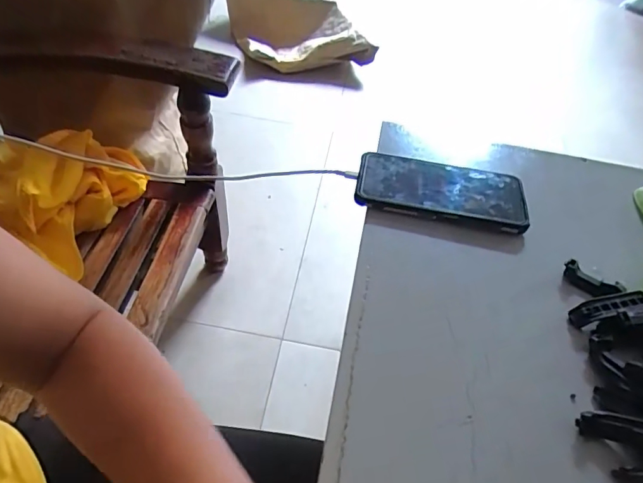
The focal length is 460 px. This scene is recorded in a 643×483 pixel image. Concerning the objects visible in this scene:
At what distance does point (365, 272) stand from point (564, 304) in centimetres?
17.3

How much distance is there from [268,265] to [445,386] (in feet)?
2.693

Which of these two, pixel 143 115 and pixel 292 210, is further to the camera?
pixel 292 210

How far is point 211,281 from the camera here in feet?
3.564

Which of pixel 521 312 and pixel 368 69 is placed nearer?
pixel 521 312

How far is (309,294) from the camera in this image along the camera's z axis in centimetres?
108.4

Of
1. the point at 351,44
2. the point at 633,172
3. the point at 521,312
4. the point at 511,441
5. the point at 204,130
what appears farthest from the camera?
the point at 351,44

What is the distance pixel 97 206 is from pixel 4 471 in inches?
17.79

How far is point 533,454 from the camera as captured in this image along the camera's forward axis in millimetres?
304

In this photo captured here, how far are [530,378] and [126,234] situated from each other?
65.1 cm

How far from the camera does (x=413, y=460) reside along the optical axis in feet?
0.967

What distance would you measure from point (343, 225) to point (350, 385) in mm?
868

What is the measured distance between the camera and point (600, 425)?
0.310 meters

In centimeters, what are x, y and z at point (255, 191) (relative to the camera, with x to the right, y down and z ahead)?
(-18.9, -14.2, 130.2)

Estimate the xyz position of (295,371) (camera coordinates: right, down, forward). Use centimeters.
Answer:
(-5.4, 27.2, 95.4)

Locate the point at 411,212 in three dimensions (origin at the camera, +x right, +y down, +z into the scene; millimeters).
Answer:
(87, -28, 440)

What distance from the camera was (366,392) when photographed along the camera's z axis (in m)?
0.323

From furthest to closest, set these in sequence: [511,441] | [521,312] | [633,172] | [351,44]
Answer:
[351,44] > [633,172] > [521,312] > [511,441]

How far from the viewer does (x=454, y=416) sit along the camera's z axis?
12.47 inches

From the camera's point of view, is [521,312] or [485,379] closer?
[485,379]

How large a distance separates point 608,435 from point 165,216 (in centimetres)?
68.7

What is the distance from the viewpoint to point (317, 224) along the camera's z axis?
1.205m

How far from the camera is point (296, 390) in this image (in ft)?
3.080
